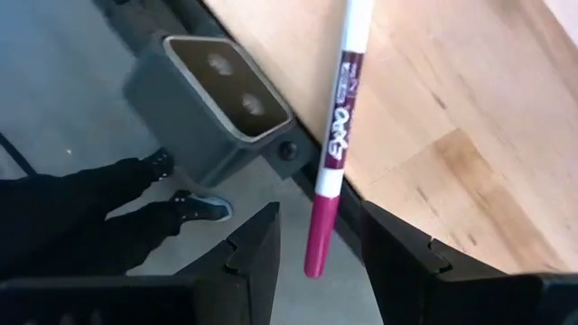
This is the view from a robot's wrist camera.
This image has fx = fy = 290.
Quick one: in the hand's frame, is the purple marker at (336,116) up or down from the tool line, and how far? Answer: 3.2 centimeters up
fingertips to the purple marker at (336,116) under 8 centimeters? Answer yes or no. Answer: yes
